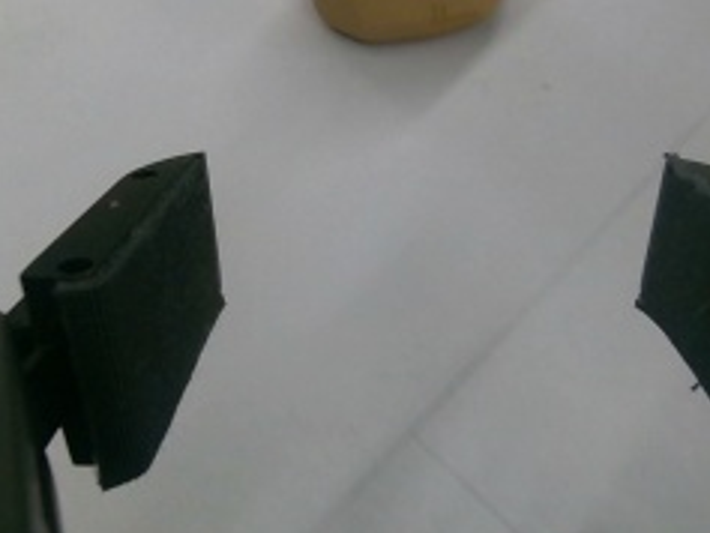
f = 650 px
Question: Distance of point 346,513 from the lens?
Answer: 173 mm

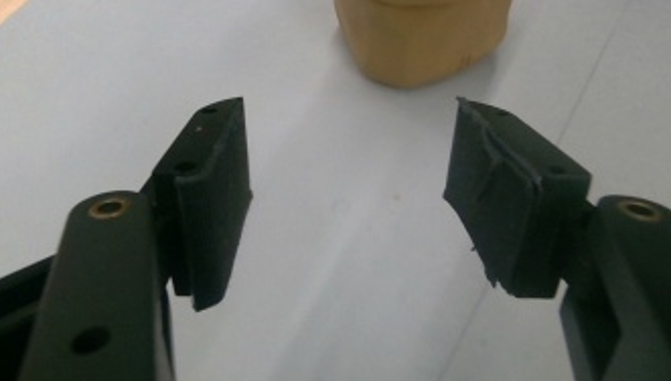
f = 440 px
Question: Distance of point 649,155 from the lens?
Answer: 211 mm

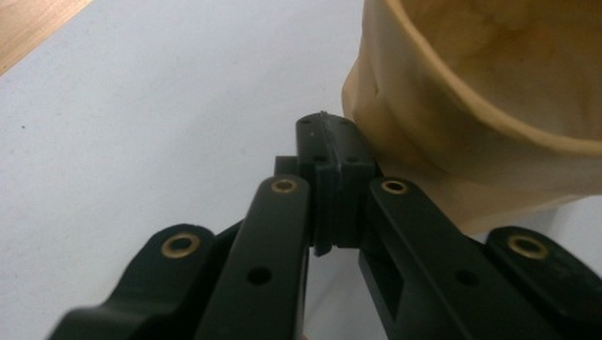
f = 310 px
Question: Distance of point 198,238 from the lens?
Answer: 67 mm

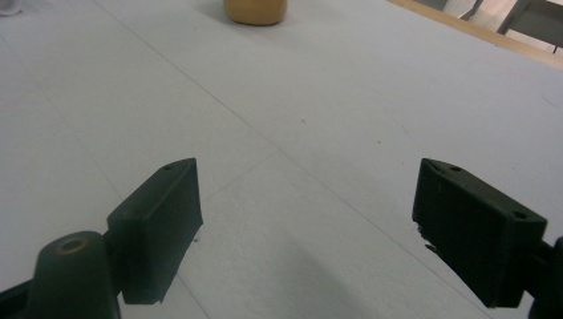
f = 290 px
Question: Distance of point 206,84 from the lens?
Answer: 234 mm

